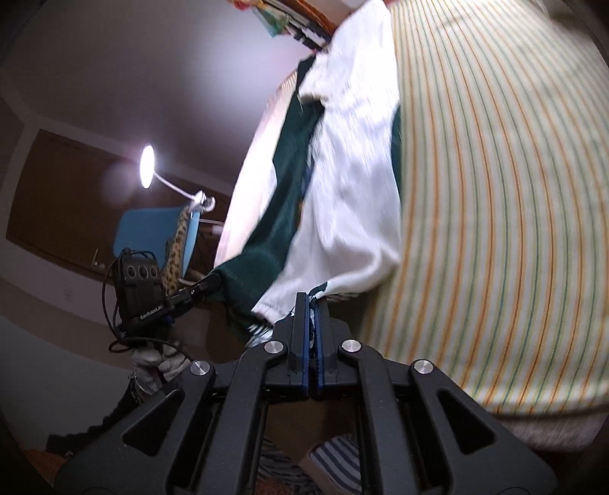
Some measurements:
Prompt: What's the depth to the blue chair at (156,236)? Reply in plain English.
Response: Looking through the camera, the blue chair at (156,236) is about 981mm away.

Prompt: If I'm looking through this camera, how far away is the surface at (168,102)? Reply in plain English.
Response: The camera is separated from the surface at (168,102) by 792mm.

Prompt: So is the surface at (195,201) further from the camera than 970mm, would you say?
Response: no

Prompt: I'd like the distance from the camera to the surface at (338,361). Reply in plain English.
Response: The estimated depth of the surface at (338,361) from the camera is 72mm.

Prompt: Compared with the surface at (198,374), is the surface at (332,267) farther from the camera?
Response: yes

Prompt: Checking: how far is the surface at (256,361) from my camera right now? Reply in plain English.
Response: The surface at (256,361) has a depth from the camera of 68mm.

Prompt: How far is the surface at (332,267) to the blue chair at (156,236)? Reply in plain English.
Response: The distance of the surface at (332,267) from the blue chair at (156,236) is about 1103mm.

